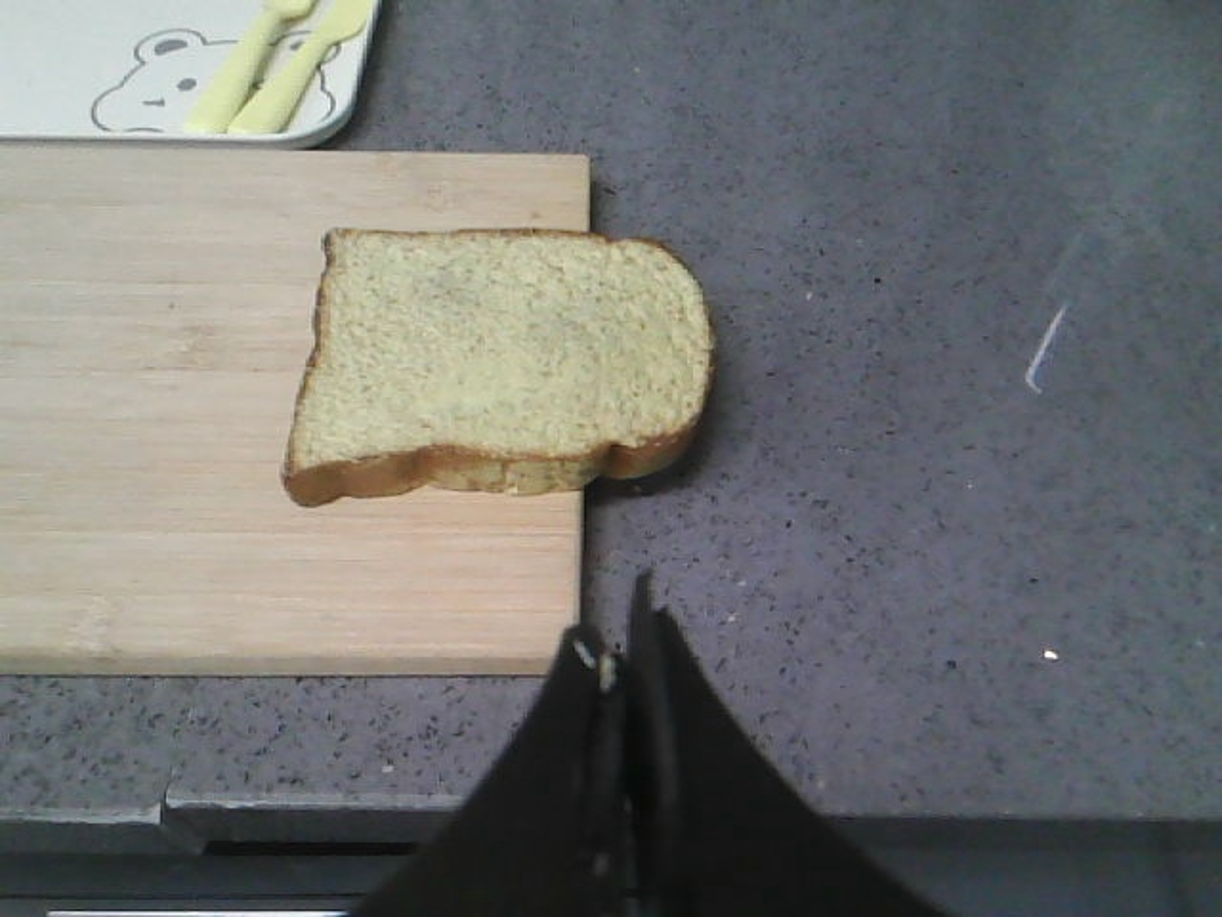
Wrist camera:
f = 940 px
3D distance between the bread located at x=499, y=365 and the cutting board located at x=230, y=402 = 0.096m.
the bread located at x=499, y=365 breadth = 0.138m.
